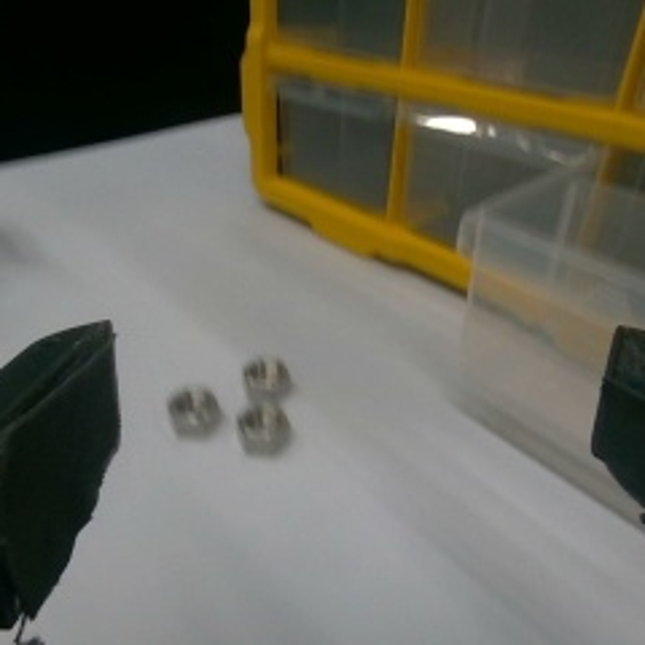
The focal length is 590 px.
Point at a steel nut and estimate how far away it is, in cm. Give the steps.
Position in the image: (192, 407)
Endpoints: (170, 411), (219, 411)
Span in the image = 219 - 170 = 49 px
Real span ≈ 2.1 cm
Depth = focal length × real span / span in the image = 590 × 2.1 / 49 = 25.3 cm
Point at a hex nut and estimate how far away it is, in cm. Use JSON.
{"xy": [267, 382], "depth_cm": 28.0}
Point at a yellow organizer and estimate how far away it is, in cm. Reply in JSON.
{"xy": [606, 84], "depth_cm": 25.5}
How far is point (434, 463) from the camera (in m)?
0.24
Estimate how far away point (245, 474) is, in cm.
24.0
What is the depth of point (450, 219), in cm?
34.5
